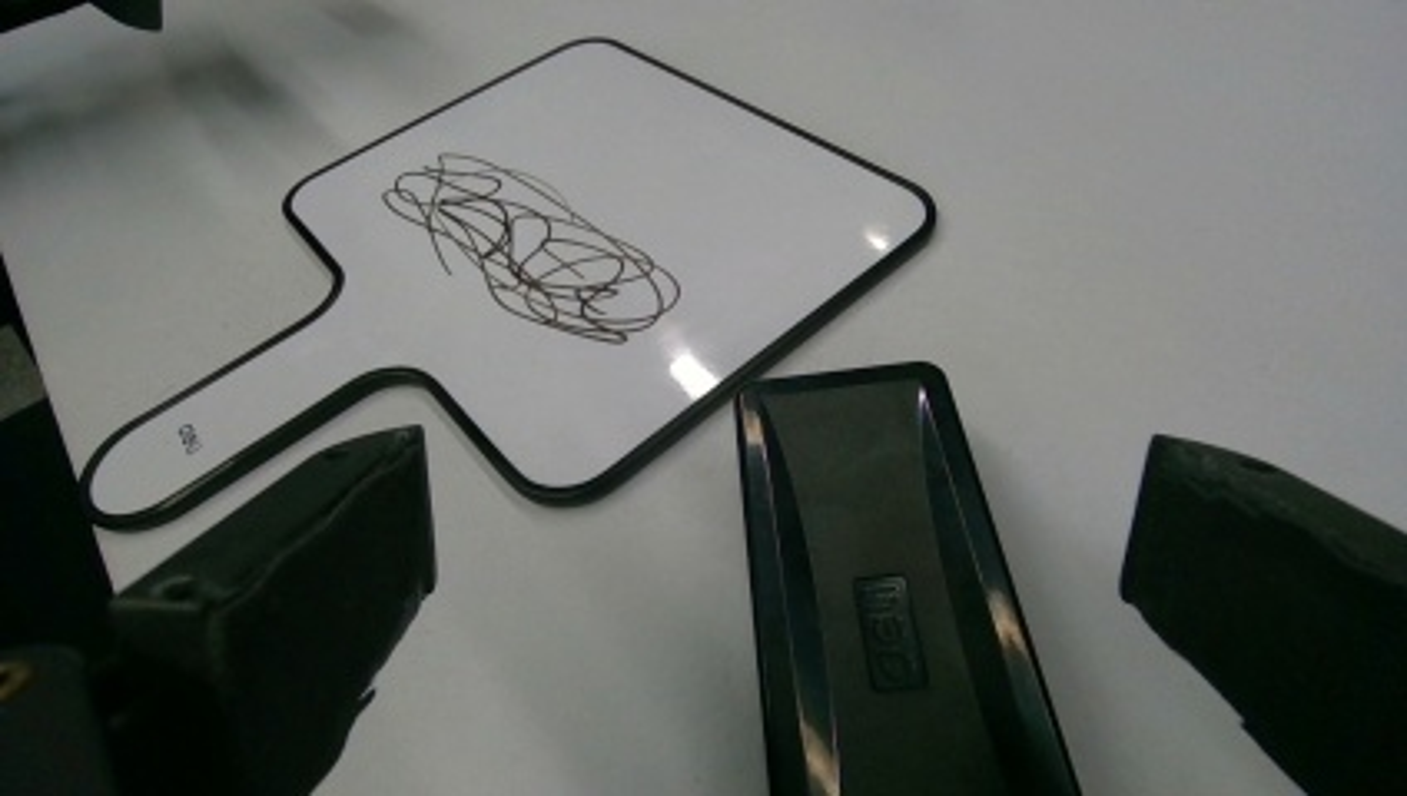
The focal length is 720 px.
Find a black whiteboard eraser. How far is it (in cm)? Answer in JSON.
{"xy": [907, 704], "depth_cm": 12.0}
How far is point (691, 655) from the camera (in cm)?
15.7
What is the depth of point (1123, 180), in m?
0.234
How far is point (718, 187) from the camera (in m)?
0.253
